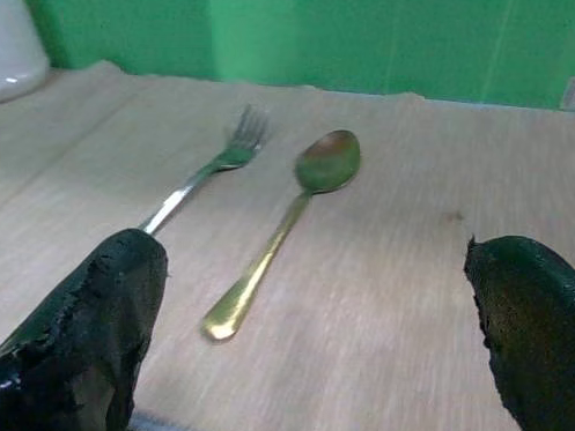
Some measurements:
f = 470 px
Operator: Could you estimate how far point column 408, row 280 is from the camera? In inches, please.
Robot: 9.7
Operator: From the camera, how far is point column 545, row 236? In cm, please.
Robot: 26.7
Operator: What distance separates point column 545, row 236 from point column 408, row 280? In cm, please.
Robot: 9.0
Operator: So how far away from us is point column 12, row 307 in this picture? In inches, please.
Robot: 9.6
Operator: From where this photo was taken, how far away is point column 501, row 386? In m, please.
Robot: 0.089
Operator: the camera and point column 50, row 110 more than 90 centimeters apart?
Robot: no
